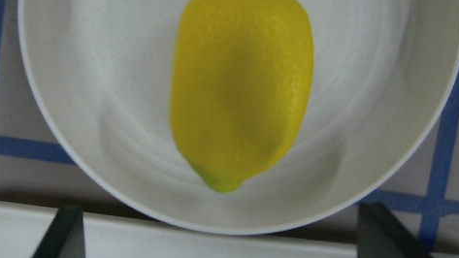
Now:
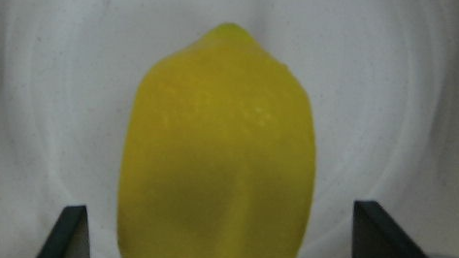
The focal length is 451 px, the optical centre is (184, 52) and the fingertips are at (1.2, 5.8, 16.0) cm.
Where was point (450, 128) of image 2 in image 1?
[413, 48]
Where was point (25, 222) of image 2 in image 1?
[90, 125]
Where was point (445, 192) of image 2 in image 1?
[410, 96]
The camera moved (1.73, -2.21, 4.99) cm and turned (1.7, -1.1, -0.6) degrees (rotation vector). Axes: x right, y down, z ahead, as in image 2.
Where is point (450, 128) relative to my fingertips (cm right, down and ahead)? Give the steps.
Same point in image 1: (413, 48)
Lens distortion: small
With the camera's turn undone = (413, 48) rotated by (-1.7, 1.1, 0.6) degrees = (424, 64)
Disparity in y = 64 − 128 = -64 px
Pixels from centre = 64 − 52 = 12 px
Depth = (focal length × move down − pixels from centre × move ahead) ÷ disparity = (451 × (-2.21) − 12 × 4.99) ÷ (-64) = (-996.71 − 59.88) ÷ (-64) = -1056.59 ÷ (-64) = 16.5 cm
Right of the camera = (x − centre x) × depth ÷ focal length = (450 − 184) × 16.5 ÷ 451 = 9.7 cm
Down from the camera = (y − centre y) × depth ÷ focal length = (128 − 52) × 16.5 ÷ 451 = 2.8 cm
Offset = (right, down, depth) − fingertips = (9.7, 2.8, 16.5) − (1.2, 5.8, 16.0) = (8.5, -3.0, 0.5) cm
Between the fingers? no
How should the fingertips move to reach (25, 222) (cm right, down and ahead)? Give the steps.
Same point in image 1: (90, 125)
Lens distortion: small
With the camera's turn undone = (90, 125) rotated by (-1.7, 1.1, 0.6) degrees = (98, 138)
Disparity in y = 138 − 222 = -84 px
Pixels from centre = 138 − 52 = 86 px
Depth = (focal length × move down − pixels from centre × move ahead) ÷ disparity = (451 × (-2.21) − 86 × 4.99) ÷ (-84) = (-996.71 − 429.14) ÷ (-84) = -1425.85 ÷ (-84) = 17.0 cm
Right of the camera = (x − centre x) × depth ÷ focal length = (25 − 184) × 17.0 ÷ 451 = -6.0 cm
Down from the camera = (y − centre y) × depth ÷ focal length = (222 − 52) × 17.0 ÷ 451 = 6.4 cm
Offset = (right, down, depth) − fingertips = (-6.0, 6.4, 17.0) − (1.2, 5.8, 16.0) = (-7.2, 0.6, 1.0) cm
Between the fingers? no
